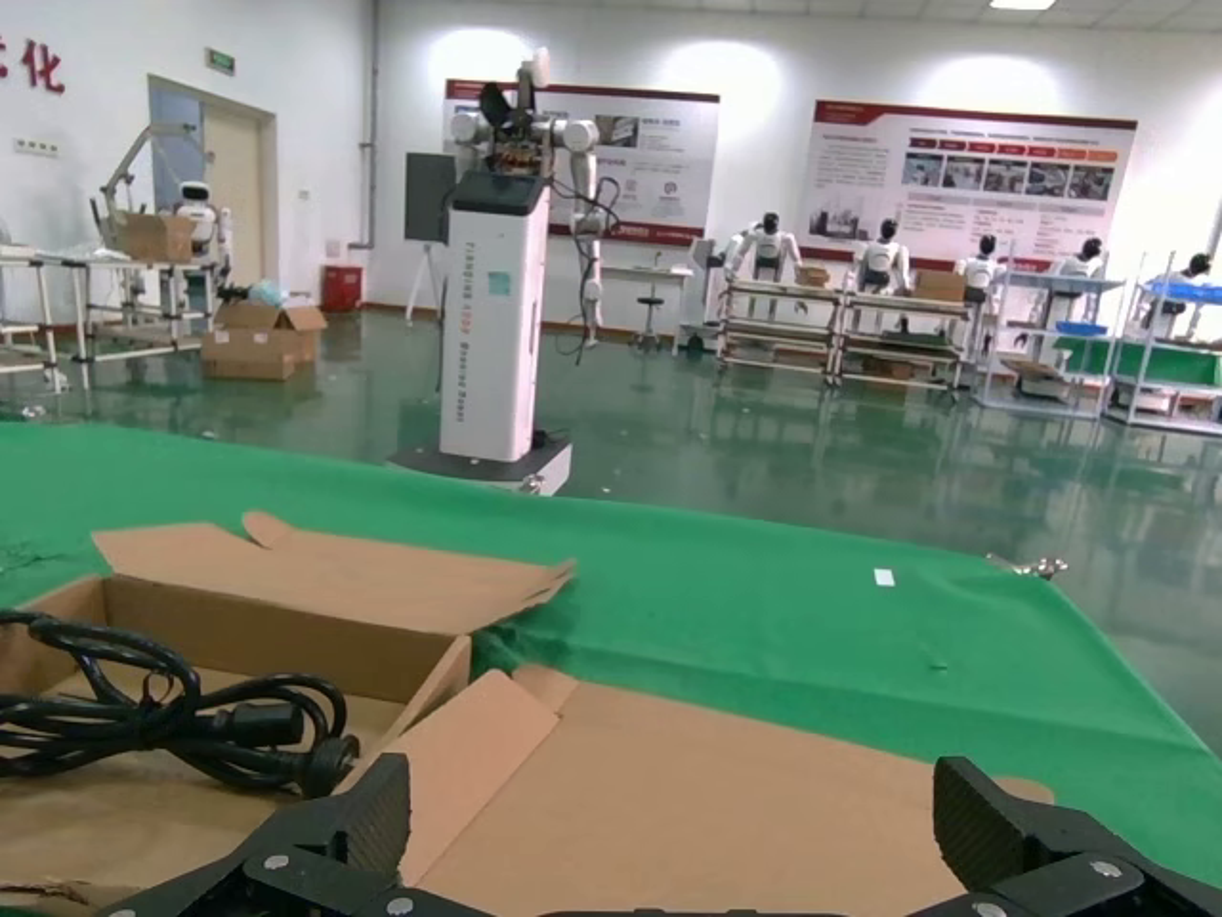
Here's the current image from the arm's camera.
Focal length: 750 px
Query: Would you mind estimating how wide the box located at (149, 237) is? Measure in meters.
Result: Around 0.29 meters across.
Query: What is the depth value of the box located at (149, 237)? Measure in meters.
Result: Estimated at 4.79 meters.
